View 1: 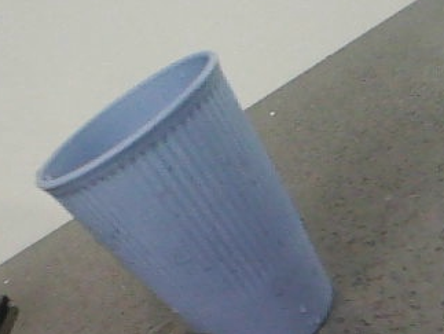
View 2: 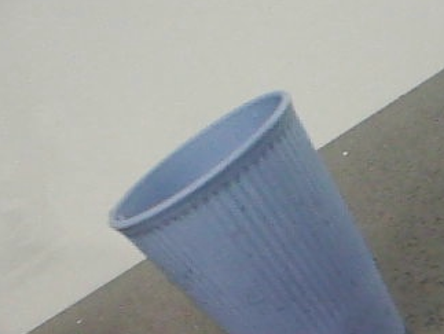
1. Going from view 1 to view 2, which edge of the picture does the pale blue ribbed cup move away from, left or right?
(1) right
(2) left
2
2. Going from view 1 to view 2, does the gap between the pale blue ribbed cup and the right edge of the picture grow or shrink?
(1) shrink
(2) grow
1
